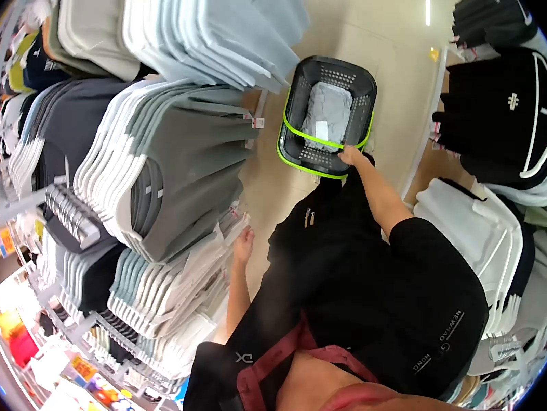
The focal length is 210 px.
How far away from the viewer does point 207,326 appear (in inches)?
36.90

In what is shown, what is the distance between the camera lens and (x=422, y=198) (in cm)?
81.2

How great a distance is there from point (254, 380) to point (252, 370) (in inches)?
0.48

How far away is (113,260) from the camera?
53.2 cm

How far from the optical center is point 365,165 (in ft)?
1.833

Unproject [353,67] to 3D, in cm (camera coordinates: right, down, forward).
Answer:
(36.5, -61.5, 74.5)

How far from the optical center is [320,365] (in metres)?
0.180

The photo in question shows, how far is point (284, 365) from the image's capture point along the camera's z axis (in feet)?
0.629

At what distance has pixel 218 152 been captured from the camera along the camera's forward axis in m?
0.656

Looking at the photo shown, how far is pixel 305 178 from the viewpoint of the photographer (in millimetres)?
1445

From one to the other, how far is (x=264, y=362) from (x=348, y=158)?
61.9 centimetres

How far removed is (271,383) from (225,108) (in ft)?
1.843

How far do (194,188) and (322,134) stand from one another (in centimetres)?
90.5

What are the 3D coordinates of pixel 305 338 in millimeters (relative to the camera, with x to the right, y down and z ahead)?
(41, 168, 226)

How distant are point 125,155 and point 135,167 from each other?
4.1 centimetres

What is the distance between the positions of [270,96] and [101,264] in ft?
4.396

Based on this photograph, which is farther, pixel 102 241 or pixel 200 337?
pixel 200 337

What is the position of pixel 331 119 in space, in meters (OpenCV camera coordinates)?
(0.366, -0.534, 1.199)

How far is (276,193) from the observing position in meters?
1.559
